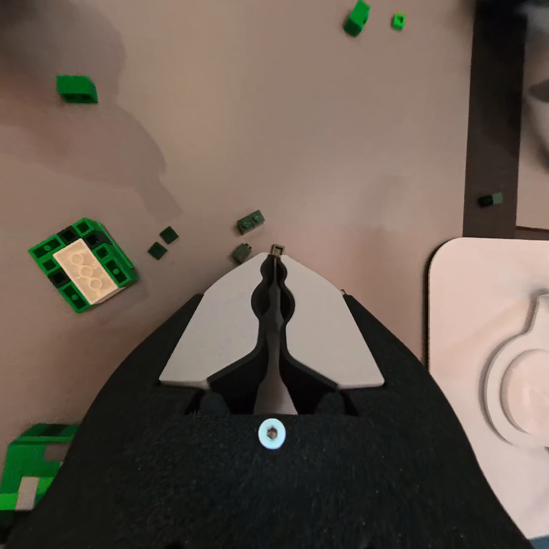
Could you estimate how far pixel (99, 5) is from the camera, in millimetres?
roughly 138 mm
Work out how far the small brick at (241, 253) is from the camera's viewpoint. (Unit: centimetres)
roughly 14.2 cm
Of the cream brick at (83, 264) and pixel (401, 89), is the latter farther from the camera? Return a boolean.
true
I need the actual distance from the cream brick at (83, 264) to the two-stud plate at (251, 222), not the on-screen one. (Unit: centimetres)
roughly 9.3 cm
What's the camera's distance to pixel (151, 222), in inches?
roughly 5.6 in
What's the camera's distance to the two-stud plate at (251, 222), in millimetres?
roughly 141 mm
